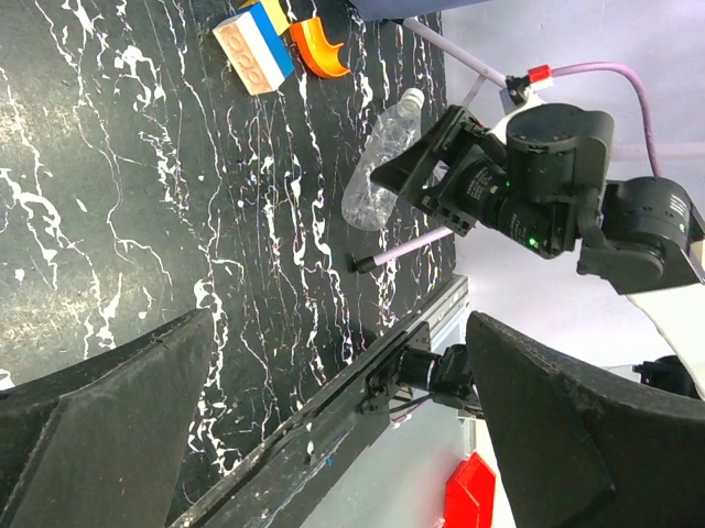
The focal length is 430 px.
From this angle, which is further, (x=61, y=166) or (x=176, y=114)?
(x=176, y=114)

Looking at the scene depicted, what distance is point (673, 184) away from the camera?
1.088ft

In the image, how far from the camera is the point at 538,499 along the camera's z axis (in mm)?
95

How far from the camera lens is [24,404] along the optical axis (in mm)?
67

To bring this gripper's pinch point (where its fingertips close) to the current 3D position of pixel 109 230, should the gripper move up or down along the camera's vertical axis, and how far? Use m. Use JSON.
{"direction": "up", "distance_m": 0.046}

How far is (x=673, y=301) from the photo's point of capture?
0.336 meters

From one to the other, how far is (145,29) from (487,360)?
34.5 cm

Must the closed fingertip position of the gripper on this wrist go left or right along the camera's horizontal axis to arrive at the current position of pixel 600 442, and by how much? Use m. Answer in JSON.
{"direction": "right", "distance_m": 0.045}

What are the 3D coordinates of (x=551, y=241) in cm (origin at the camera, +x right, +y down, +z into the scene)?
(17.0, -2.2, 35.2)

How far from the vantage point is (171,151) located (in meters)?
0.351

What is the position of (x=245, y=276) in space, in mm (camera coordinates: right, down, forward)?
(-98, 9, 427)

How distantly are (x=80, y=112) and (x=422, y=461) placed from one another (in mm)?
799

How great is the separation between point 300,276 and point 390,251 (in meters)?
0.142

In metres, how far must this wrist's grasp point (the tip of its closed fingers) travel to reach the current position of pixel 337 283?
0.403

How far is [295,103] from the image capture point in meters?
0.461

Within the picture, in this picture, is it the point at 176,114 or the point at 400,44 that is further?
the point at 400,44

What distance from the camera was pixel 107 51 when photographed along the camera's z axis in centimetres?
30.3

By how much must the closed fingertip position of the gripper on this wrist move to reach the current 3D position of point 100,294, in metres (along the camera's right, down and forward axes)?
(-0.178, 0.002, 0.167)

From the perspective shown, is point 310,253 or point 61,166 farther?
point 310,253

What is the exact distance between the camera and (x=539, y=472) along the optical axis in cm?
9.5

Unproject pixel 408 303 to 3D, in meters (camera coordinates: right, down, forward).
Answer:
(0.106, 0.059, 0.718)

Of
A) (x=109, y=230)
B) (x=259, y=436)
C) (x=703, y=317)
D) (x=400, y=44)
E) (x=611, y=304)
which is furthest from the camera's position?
(x=611, y=304)

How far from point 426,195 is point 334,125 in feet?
0.539

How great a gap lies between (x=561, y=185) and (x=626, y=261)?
0.073 meters

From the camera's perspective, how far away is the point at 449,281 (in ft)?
2.849

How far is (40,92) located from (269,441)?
387 millimetres

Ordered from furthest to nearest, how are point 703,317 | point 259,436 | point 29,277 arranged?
point 259,436 → point 703,317 → point 29,277
